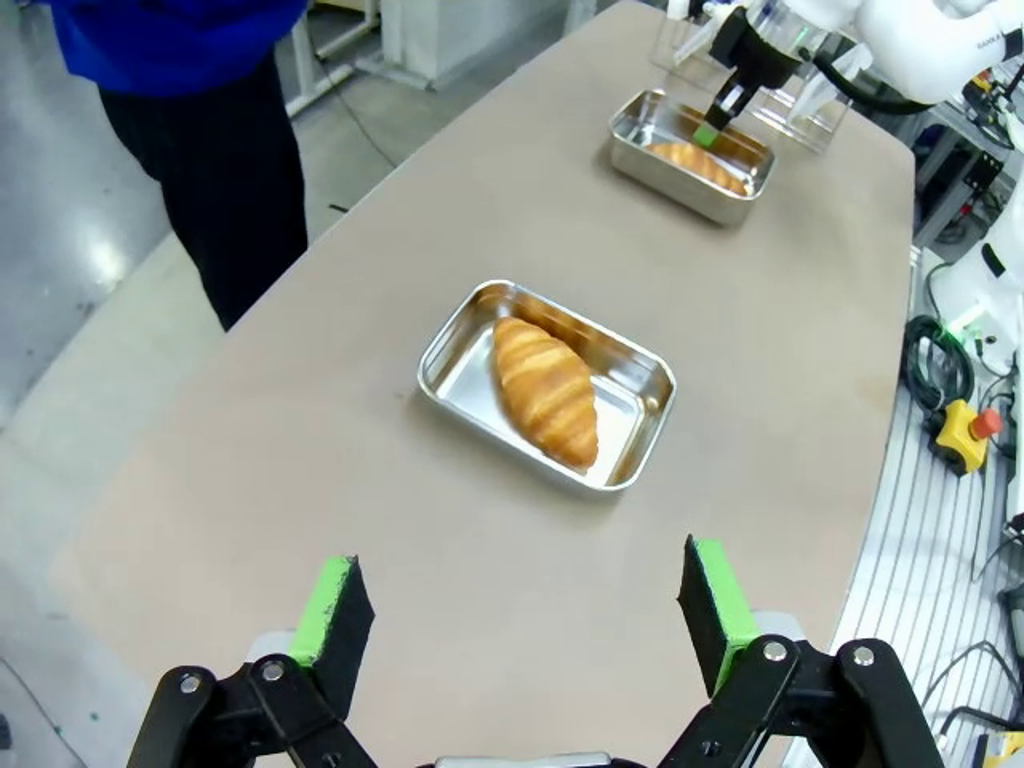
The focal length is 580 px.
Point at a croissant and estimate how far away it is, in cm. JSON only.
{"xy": [546, 384], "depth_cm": 45.0}
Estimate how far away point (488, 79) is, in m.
2.153
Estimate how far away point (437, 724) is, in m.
0.365
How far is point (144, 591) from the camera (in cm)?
37.6
